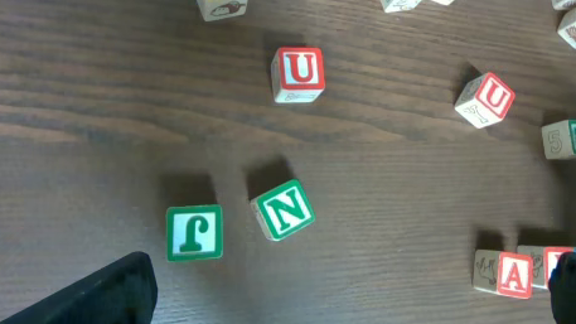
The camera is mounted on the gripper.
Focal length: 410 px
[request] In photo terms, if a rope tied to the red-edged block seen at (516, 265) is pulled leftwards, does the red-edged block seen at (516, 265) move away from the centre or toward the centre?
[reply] toward the centre
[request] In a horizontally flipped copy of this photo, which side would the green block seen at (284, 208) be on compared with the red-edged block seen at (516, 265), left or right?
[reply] right
